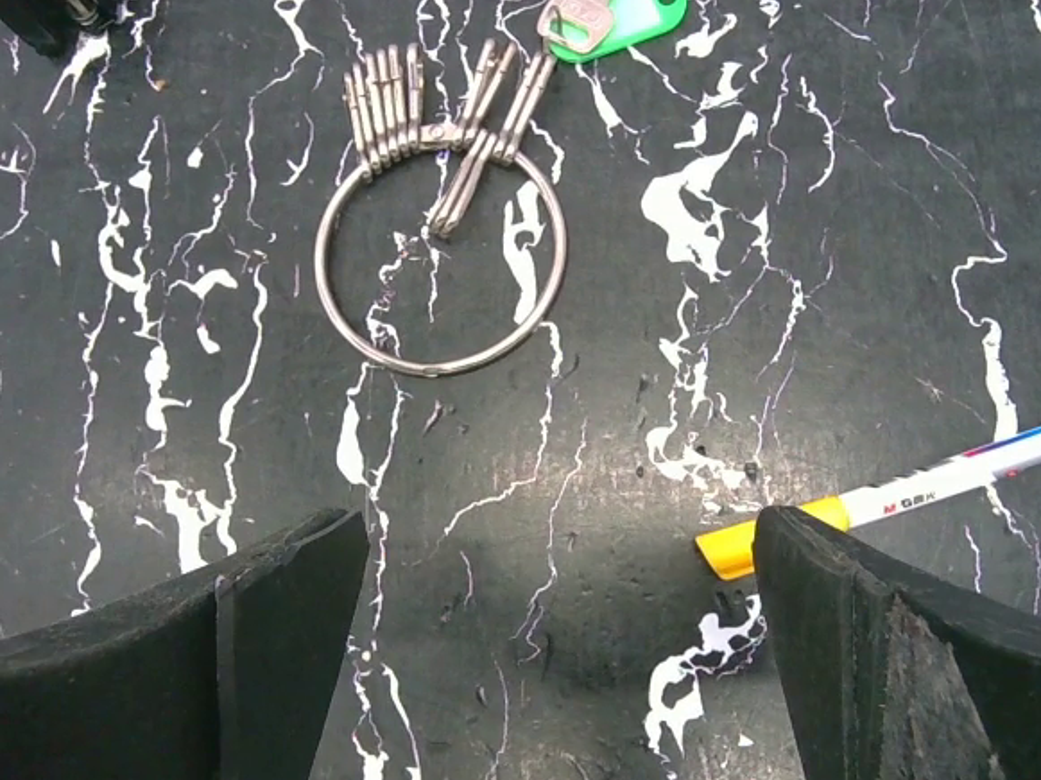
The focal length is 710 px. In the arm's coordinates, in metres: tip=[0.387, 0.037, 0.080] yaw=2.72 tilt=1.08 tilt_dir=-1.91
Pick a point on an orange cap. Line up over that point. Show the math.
Orange cap: pixel (731, 549)
Going straight down, the gripper lands at: (573, 526)
Error right in the picture ≈ 0.045 m
Error up in the picture ≈ -0.007 m
Picture right, in the arm's axes = (cos(yaw), sin(yaw)) = (cos(2.72), sin(2.72)) = (-0.912, 0.409)
Picture up, in the arm's axes = (-sin(yaw), cos(yaw)) = (-0.409, -0.912)
Move = error right × picture right + error up × picture up = 0.045 × (-0.912, 0.409) + (-0.007) × (-0.409, -0.912) = (-0.038, 0.025) m
Goal = tip + move = (0.387, 0.037) + (-0.038, 0.025) = (0.349, 0.062) m
Length of the move = √((-0.038)² + 0.025²) = 0.045 m
Lined up to begin with (within 0.02 m)? 0.045 ≥ 0.02, so no
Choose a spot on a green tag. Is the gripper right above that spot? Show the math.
Green tag: pixel (610, 22)
Going straight down, the gripper lands at: (573, 526)
Error right in the picture ≈ 0.014 m
Error up in the picture ≈ 0.169 m
Picture right, in the arm's axes = (cos(yaw), sin(yaw)) = (cos(2.72), sin(2.72)) = (-0.912, 0.409)
Picture up, in the arm's axes = (-sin(yaw), cos(yaw)) = (-0.409, -0.912)
Move = error right × picture right + error up × picture up = 0.014 × (-0.912, 0.409) + 0.169 × (-0.409, -0.912) = (-0.082, -0.148) m
Goal = tip + move = (0.387, 0.037) + (-0.082, -0.148) = (0.305, -0.111) m
Length of the move = √((-0.082)² + (-0.148)²) = 0.169 m
Lined up (within 0.02 m)? 0.169 ≥ 0.02, so no
